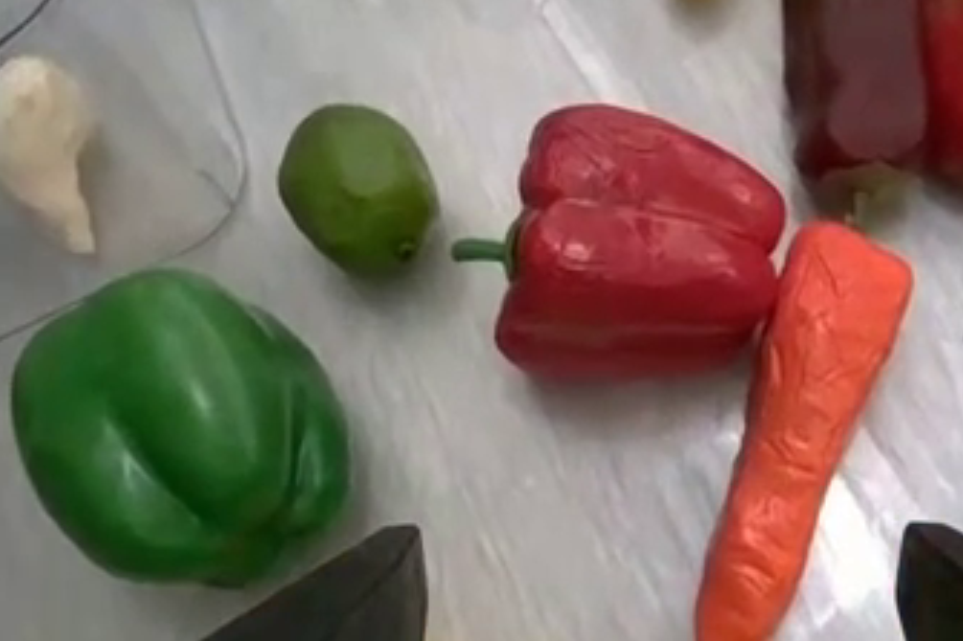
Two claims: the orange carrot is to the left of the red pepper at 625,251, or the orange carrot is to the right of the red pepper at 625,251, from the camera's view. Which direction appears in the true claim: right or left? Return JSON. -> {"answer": "right"}
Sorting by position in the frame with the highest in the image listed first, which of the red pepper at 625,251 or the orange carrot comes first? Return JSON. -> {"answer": "the red pepper"}
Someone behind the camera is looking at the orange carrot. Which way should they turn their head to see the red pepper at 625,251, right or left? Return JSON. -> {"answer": "left"}
